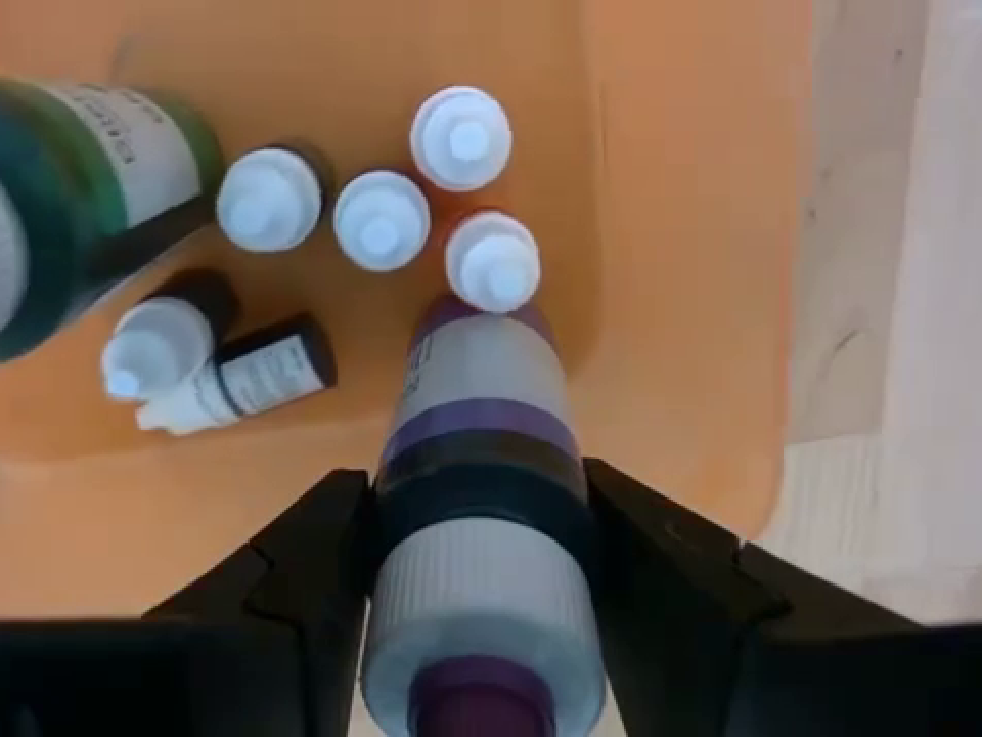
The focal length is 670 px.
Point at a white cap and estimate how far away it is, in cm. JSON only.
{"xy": [459, 123], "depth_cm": 10.4}
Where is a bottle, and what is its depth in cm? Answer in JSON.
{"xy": [168, 334], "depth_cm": 12.5}
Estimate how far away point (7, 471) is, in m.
0.17
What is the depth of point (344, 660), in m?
0.08
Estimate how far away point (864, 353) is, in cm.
16.5
